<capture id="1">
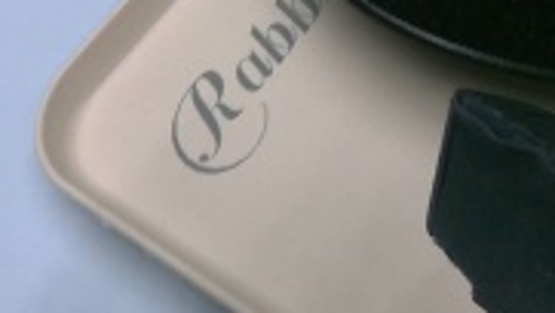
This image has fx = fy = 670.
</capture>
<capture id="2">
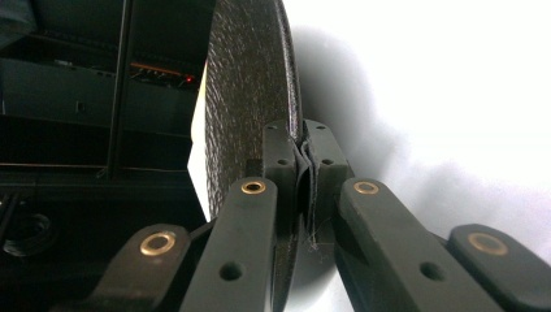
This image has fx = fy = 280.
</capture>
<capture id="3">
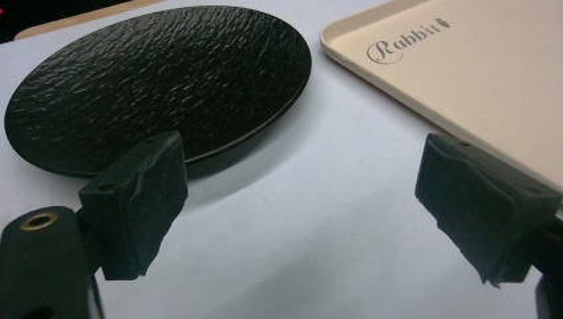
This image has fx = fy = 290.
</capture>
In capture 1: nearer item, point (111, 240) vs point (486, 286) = point (486, 286)
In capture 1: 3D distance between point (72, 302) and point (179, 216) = 4 centimeters
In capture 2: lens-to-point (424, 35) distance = 12 centimeters
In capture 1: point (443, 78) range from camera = 19 centimeters
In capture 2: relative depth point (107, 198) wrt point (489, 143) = 124 centimeters
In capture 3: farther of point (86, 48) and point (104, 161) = point (86, 48)
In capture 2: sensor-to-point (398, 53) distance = 13 centimeters
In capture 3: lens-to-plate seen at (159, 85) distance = 21 centimeters
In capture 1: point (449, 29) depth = 18 centimeters
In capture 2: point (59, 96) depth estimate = 151 centimeters
